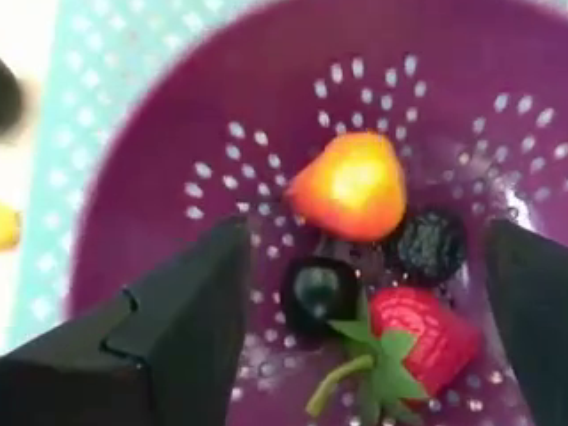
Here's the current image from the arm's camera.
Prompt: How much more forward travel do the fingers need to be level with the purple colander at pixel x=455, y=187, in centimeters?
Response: 6.2 cm forward.

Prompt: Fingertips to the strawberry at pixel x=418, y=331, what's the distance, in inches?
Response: Distance is 2.3 in.

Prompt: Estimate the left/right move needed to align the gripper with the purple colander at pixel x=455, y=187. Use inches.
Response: From here, 1.3 in right.

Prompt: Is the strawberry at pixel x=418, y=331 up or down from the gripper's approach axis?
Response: Go down.

